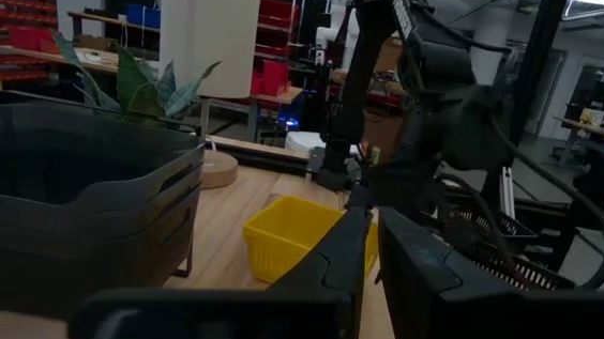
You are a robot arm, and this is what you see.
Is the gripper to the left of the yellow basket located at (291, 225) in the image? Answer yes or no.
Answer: No
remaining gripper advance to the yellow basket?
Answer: Approx. 359 mm
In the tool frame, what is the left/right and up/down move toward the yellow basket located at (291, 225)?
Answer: Left by 91 mm, down by 204 mm
